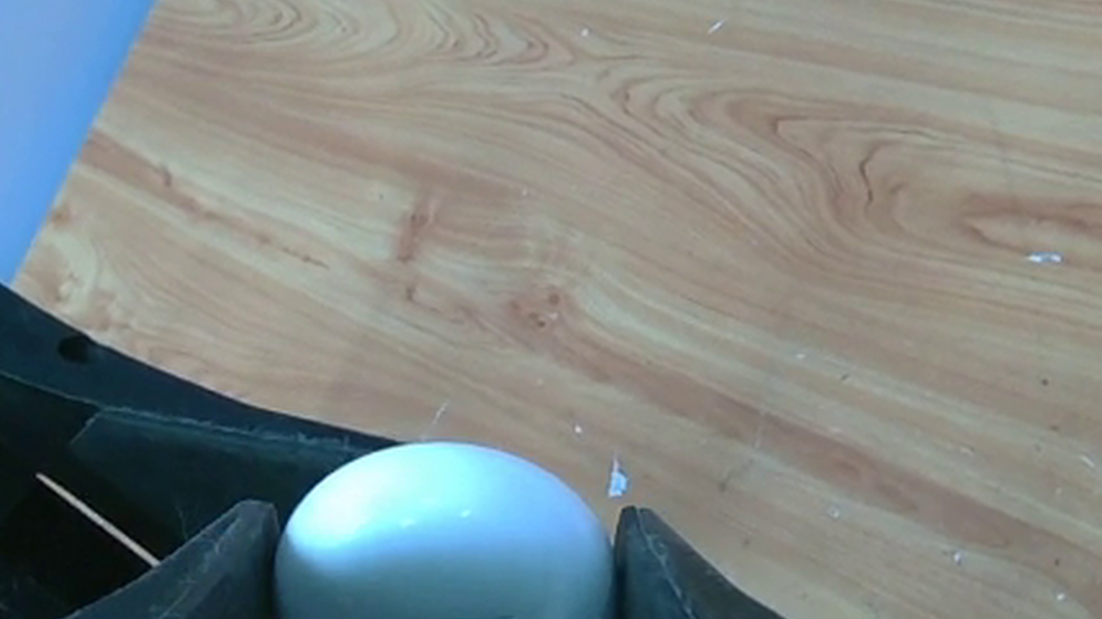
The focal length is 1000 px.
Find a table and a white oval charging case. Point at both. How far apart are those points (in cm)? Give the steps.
Table: pixel (836, 132), depth ≈ 36.4 cm
White oval charging case: pixel (443, 581), depth ≈ 12.5 cm
Difference across the image ≈ 18.0 cm
Depth difference = 36.4 - 12.5 = 23.9 cm
Total distance = √(difference across the image² + depth difference²) = √(18.0² + 23.9²) = 29.9 cm
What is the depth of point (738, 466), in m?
0.350
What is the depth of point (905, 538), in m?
0.312
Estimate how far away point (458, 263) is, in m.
0.449
